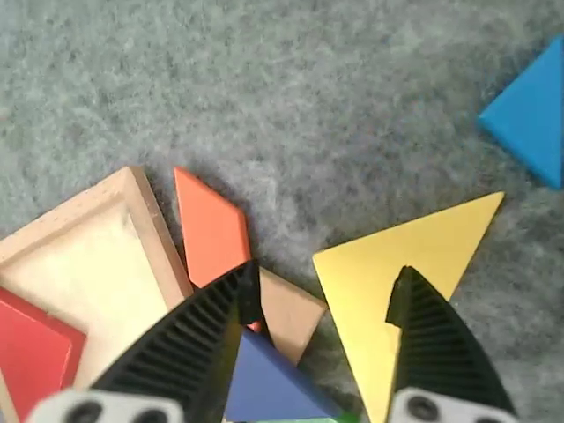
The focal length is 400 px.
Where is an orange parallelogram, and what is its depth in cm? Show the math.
Location: (210, 229)
Edge pixels: (181, 228), (246, 218)
Size in pixels = sqrt((246 - 181)^2 + (228 - 218)^2) = 66 px
True size: about 2.9 cm
Depth = focal length * true size / size in pixels = 400 * 2.9 / 66 = 17.6 cm
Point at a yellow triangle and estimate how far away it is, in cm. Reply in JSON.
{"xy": [388, 256], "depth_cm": 14.6}
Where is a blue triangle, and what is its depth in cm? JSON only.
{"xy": [533, 115], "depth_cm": 12.7}
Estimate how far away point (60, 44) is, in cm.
20.0
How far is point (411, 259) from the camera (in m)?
0.144
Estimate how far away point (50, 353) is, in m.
0.192
